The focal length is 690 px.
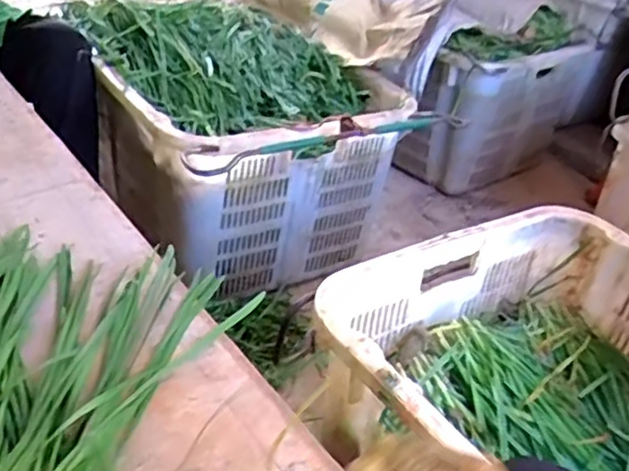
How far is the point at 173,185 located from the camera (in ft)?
3.485

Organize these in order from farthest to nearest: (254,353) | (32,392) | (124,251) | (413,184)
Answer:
(413,184)
(254,353)
(124,251)
(32,392)

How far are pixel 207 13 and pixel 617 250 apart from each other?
0.886m

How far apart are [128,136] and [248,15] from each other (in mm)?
426

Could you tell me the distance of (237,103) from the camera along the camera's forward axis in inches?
45.35

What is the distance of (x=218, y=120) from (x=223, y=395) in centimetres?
67.8

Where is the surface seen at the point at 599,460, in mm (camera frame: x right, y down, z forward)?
(311, 246, 756)

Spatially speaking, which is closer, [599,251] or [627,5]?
[599,251]

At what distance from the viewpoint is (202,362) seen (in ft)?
1.879

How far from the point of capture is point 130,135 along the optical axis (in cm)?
114.4

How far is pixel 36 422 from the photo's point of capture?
0.477m

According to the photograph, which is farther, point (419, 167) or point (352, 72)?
point (419, 167)

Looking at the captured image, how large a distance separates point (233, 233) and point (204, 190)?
0.354 ft

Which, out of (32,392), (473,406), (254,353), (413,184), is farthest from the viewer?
(413,184)

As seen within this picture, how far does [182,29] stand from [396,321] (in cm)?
73.3

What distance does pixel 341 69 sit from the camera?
4.204 ft

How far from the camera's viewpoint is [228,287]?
3.801 feet

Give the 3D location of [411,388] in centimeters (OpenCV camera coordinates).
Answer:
(8.6, 13.4, 60.8)

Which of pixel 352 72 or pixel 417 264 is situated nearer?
pixel 417 264

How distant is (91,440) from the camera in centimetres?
45.3

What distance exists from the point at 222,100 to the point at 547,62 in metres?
0.709

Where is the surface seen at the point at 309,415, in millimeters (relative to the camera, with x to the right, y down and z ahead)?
(-7, 260, 997)

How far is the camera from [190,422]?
51.5 cm
